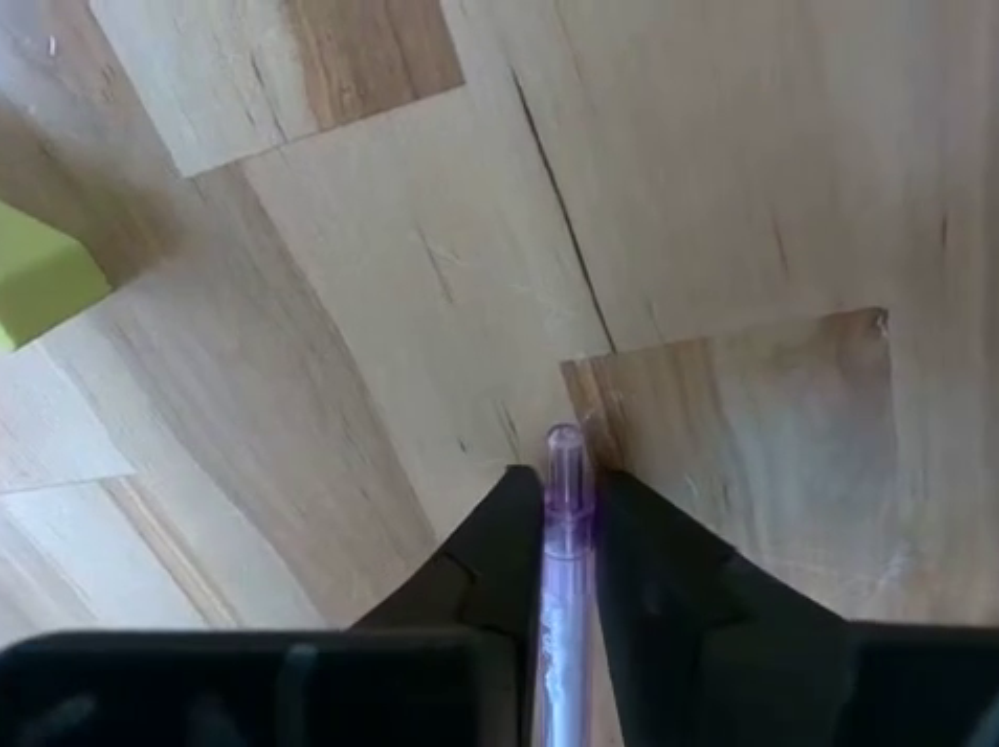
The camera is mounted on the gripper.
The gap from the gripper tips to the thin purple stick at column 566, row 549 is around 0.3 inches.
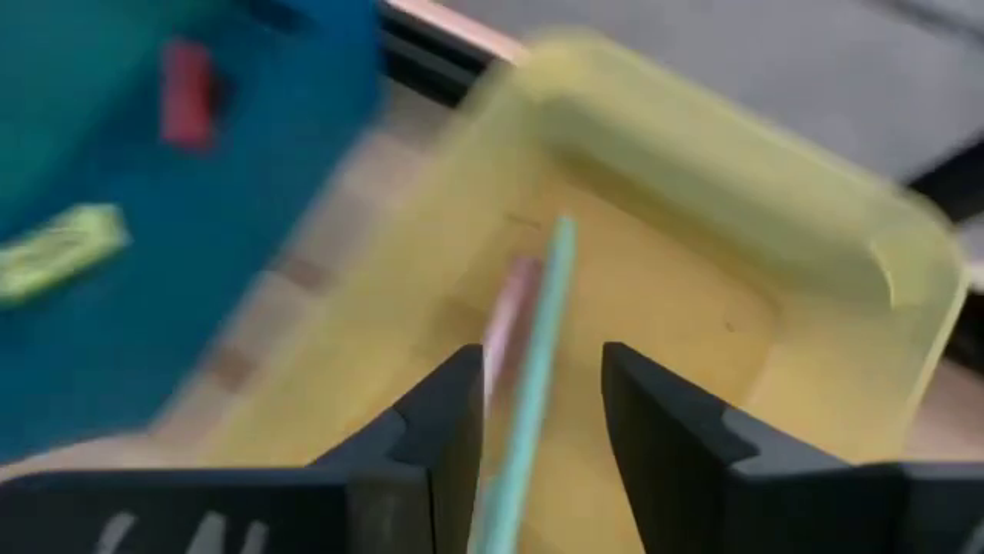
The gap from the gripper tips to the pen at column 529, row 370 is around 2.5 inches.
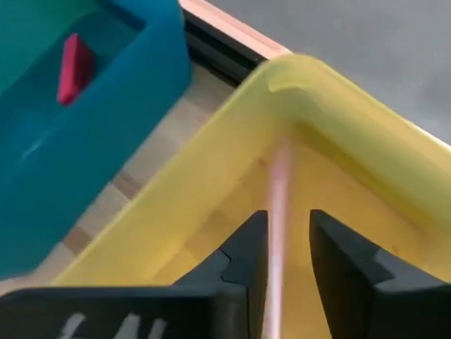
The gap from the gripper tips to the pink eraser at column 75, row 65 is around 6.9 inches.
